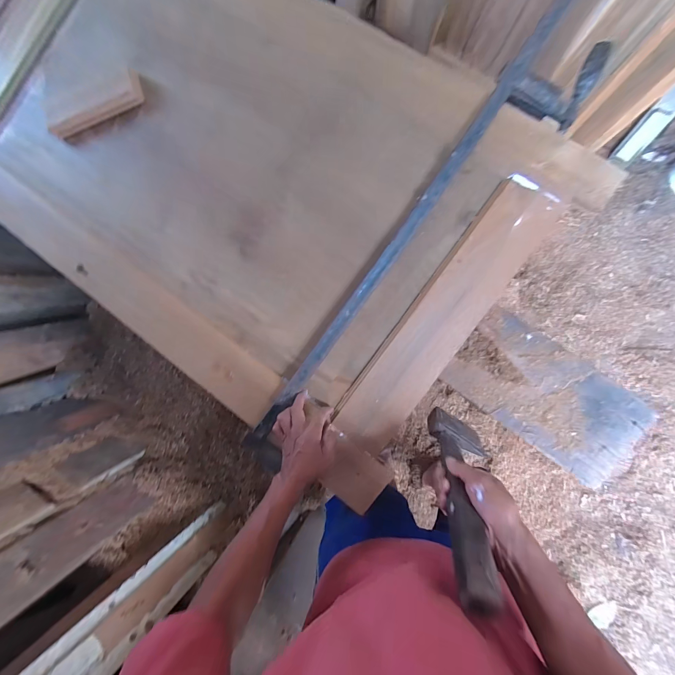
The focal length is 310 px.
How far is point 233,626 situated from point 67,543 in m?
0.460

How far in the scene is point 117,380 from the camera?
0.898m

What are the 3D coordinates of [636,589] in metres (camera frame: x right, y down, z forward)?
(1.199, 1.010, 1.226)

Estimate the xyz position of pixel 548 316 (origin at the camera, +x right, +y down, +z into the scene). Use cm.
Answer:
(87.3, -8.8, 126.7)

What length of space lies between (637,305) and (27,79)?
208.3 cm

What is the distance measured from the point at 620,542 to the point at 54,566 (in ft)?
6.091

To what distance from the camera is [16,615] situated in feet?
1.644

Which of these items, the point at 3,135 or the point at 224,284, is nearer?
the point at 224,284

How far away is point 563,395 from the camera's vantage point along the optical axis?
0.578 meters

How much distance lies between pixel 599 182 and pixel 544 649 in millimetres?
690

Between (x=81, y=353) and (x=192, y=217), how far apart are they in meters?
0.570

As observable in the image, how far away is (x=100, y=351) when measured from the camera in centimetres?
90.9

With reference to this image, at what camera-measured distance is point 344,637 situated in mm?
266

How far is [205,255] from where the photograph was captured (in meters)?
0.656

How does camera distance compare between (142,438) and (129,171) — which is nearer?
(129,171)

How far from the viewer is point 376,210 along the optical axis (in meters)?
0.605

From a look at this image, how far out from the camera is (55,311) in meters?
0.939

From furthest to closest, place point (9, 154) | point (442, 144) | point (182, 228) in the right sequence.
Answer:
point (9, 154) > point (182, 228) > point (442, 144)

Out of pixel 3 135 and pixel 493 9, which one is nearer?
pixel 3 135

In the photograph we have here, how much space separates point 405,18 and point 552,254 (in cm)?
106.0

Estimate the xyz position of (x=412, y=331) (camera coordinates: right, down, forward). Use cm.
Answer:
(14.5, -1.2, 59.2)

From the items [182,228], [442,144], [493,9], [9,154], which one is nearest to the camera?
[442,144]

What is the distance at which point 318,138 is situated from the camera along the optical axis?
0.629 metres
